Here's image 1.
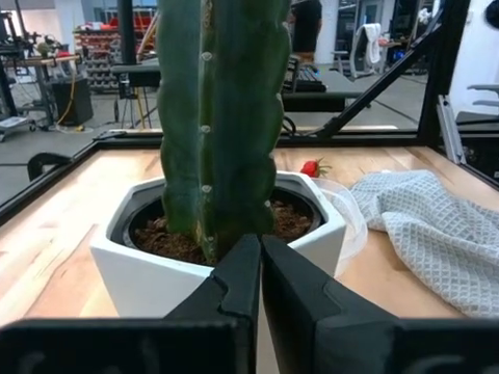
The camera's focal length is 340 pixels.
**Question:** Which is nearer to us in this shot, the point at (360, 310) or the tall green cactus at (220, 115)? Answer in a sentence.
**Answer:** In this photo, of the point at (360, 310) and the tall green cactus at (220, 115), the one closer to the camera is the point at (360, 310).

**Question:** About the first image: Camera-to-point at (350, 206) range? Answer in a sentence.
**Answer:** The point at (350, 206) appears at a camera distance of 46.8 cm.

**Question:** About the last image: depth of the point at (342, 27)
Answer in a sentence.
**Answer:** The camera sees the point at (342, 27) at a depth of 457.3 cm.

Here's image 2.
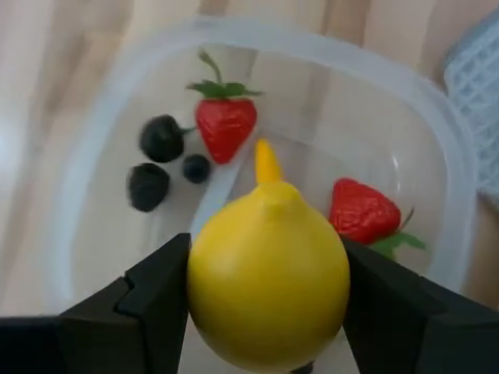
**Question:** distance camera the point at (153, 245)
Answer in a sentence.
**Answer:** The estimated depth of the point at (153, 245) from the camera is 19.8 cm.

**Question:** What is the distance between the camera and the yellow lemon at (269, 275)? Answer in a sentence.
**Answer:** Seen from the camera, the yellow lemon at (269, 275) lies at a depth of 7.2 cm.

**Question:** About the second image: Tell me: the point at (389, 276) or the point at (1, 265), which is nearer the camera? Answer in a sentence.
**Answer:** Checking the point at (389, 276) against the point at (1, 265), the one with less depth is the point at (389, 276).

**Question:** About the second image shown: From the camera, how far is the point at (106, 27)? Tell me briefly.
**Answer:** The scene depth at the point at (106, 27) is 22.4 cm.

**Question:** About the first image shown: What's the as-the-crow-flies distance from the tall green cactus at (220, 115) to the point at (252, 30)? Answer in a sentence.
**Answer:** The distance from the tall green cactus at (220, 115) to the point at (252, 30) is 3.8 cm.

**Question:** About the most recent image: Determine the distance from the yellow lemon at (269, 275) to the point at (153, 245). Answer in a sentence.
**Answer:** The direct distance between the yellow lemon at (269, 275) and the point at (153, 245) works out to 14.1 cm.

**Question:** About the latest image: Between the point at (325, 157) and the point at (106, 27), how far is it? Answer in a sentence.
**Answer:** The actual distance between the point at (106, 27) and the point at (325, 157) is close to 17.2 cm.

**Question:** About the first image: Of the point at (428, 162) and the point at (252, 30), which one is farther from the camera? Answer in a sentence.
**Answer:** Of the point at (252, 30) and the point at (428, 162), the one sitting further away is the point at (428, 162).

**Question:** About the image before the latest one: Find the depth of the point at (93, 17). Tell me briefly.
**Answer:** The scene depth at the point at (93, 17) is 440.2 cm.

